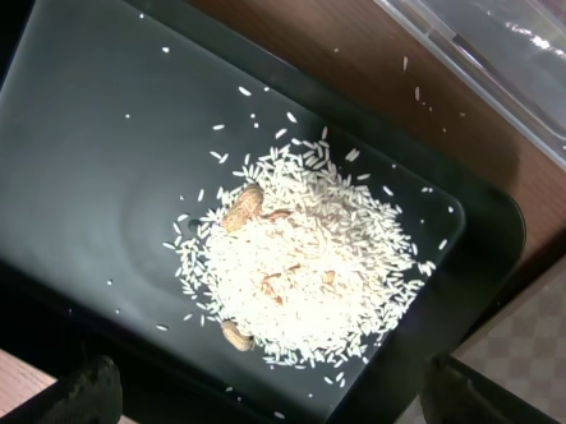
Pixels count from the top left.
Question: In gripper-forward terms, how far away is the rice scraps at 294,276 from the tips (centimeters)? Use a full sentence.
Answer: The approach depth from the fingertips to the rice scraps at 294,276 is about 12 centimeters.

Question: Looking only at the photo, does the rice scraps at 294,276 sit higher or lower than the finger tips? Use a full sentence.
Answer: The rice scraps at 294,276 is higher in the photo.

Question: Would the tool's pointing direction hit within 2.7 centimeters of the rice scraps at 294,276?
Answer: Nope.

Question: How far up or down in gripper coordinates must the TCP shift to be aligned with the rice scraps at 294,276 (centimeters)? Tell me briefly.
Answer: Go 5 centimeters down.

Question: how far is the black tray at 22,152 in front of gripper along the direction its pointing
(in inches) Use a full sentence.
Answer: The axial distance from the jaws to the black tray at 22,152 is 6 inches.

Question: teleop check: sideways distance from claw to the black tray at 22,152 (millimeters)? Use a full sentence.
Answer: The off-center distance of the black tray at 22,152 from the gripper centerline is 132 millimeters left.

